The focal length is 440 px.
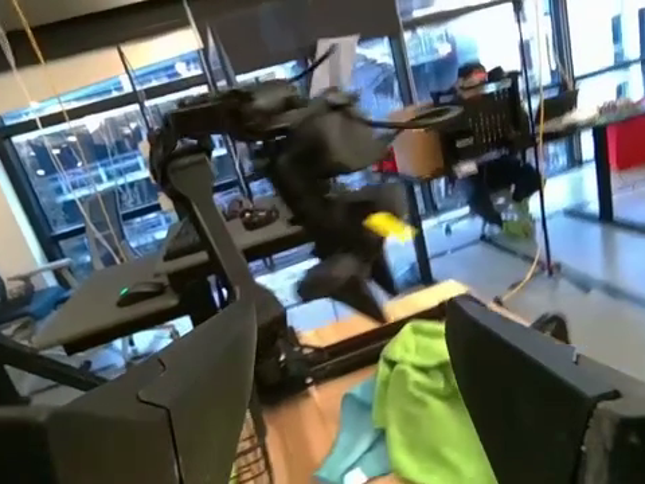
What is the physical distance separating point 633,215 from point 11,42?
4525 mm

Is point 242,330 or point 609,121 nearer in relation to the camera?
point 242,330

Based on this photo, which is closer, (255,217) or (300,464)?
(300,464)

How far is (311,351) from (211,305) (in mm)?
408

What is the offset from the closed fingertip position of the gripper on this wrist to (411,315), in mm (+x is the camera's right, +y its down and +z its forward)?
(151, 113, 675)

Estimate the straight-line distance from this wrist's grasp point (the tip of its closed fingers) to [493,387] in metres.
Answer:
0.037

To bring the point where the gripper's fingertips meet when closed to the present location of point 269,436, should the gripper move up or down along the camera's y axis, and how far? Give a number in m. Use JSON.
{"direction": "down", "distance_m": 0.252}

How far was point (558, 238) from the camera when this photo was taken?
3047 millimetres

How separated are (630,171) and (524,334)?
465.4 cm

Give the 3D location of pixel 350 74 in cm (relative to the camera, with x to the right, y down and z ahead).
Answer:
(21.5, -131.4, 342.0)

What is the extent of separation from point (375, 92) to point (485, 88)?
1.530 m

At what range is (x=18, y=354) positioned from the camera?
57.7 cm

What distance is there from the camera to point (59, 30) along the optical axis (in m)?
3.003

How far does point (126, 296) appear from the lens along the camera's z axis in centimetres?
110.8

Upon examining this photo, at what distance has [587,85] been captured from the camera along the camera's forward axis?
3966mm

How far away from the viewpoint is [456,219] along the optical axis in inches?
145.36

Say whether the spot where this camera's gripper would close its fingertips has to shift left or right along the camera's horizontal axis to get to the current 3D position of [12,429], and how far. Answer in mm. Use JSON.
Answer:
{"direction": "left", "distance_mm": 34}

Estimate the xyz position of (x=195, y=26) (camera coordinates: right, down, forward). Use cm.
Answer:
(-92.9, -157.5, 314.7)

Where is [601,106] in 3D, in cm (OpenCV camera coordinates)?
(170.4, -82.5, 266.5)

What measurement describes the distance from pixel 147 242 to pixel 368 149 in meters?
3.252

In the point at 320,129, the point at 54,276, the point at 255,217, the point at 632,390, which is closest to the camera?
the point at 632,390

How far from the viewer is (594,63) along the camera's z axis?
3911mm

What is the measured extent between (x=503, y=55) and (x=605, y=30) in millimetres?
993

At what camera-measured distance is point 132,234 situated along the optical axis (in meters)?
3.314

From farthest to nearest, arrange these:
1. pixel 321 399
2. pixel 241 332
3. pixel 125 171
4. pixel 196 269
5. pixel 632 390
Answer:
pixel 125 171, pixel 196 269, pixel 321 399, pixel 241 332, pixel 632 390

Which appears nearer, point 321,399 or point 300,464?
point 300,464

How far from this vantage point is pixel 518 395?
7.5 centimetres
